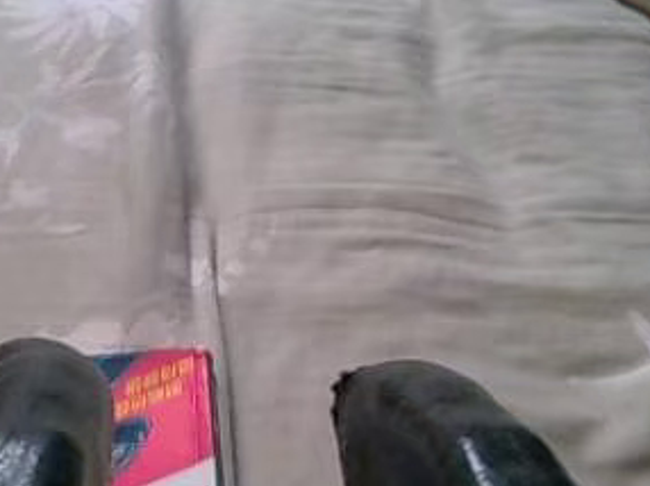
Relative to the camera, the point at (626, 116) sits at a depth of fifty-two centimetres.
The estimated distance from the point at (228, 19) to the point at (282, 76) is six centimetres.
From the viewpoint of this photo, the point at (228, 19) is fifty-four centimetres away.
